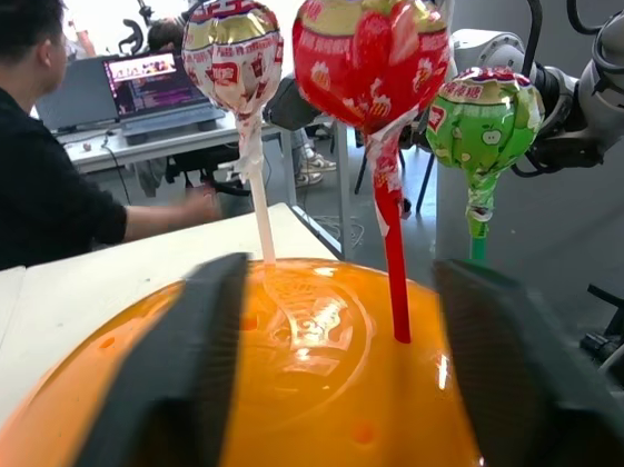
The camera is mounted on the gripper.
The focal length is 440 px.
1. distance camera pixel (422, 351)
4.7 inches.
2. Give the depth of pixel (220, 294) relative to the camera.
3.2 inches.
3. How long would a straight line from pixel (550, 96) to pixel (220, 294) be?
15.6 inches.
